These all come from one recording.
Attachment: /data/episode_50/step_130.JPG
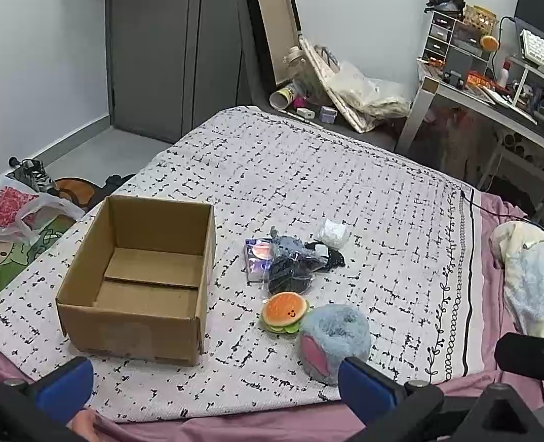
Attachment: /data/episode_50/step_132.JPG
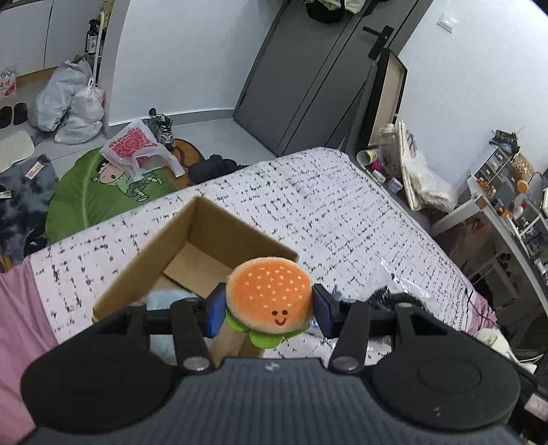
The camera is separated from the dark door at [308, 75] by forty-nine inches.
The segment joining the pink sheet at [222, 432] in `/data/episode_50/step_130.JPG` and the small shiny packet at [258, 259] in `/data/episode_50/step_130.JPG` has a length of ten inches.
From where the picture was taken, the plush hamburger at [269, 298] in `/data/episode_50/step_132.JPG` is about five inches away.
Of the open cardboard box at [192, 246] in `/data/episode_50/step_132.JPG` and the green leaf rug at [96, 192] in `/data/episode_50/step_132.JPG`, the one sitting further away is the green leaf rug.
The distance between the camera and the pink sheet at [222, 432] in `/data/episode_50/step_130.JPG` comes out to thirteen inches.
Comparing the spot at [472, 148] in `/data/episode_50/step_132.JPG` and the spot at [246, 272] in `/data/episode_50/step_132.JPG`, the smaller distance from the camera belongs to the spot at [246, 272] in `/data/episode_50/step_132.JPG`.
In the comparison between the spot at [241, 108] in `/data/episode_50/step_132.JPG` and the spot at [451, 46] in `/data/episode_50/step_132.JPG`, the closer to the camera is the spot at [451, 46] in `/data/episode_50/step_132.JPG`.
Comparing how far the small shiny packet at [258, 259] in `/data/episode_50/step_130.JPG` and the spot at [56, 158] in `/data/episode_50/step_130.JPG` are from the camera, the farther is the spot at [56, 158] in `/data/episode_50/step_130.JPG`.
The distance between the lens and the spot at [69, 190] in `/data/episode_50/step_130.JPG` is fifty-three inches.
